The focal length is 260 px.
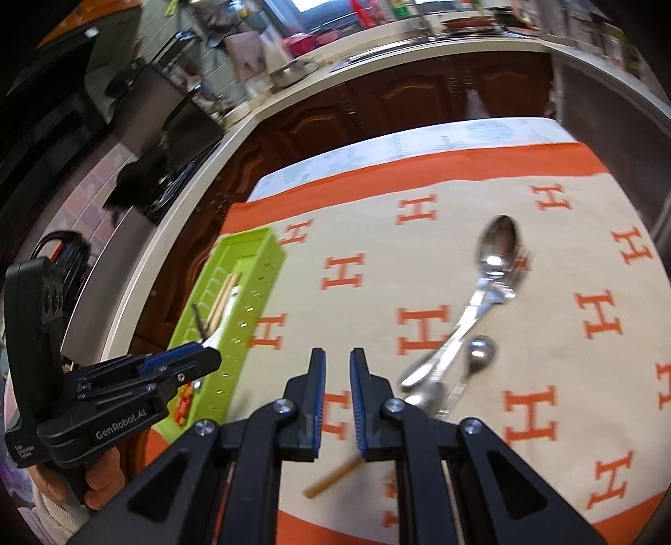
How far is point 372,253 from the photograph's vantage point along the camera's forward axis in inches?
11.03

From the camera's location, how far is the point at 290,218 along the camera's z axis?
1.276ft

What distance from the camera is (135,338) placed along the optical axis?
373 mm

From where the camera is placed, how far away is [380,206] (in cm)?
31.3

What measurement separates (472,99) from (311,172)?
0.635 metres

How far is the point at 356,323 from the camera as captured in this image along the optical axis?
243 millimetres

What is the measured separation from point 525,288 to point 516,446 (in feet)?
0.436

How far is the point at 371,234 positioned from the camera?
29.5cm

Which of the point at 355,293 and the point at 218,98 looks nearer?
the point at 355,293

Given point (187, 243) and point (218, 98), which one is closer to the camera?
point (187, 243)

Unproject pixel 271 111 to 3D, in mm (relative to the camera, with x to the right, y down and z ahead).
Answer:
(-226, -622, 727)

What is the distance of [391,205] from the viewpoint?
306mm

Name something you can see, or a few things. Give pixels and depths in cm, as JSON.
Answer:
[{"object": "pale L-shaped countertop", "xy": [179, 204], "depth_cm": 47.8}]

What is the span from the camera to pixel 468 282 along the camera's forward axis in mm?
212

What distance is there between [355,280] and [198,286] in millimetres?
228

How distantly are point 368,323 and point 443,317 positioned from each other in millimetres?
69

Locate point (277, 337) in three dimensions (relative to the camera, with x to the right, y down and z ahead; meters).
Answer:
(-0.065, 0.054, 0.277)
